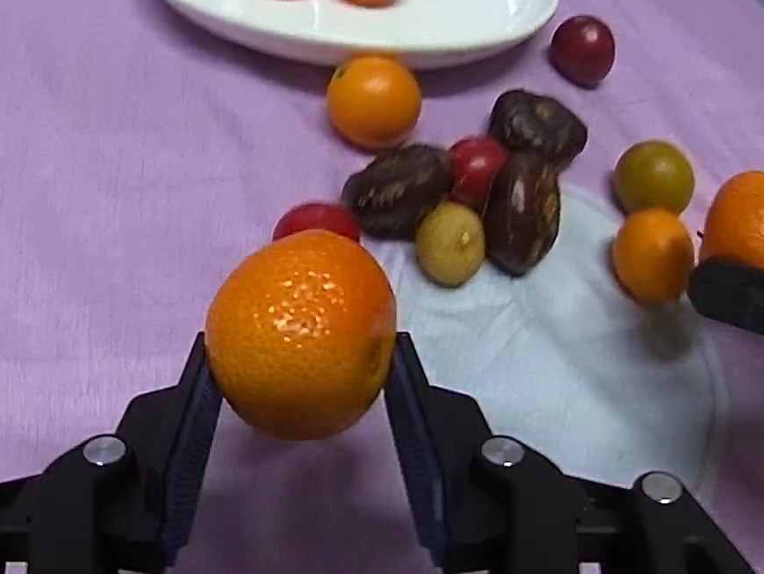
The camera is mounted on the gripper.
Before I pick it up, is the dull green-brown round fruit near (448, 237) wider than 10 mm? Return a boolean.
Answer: true
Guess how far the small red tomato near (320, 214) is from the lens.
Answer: roughly 177 mm
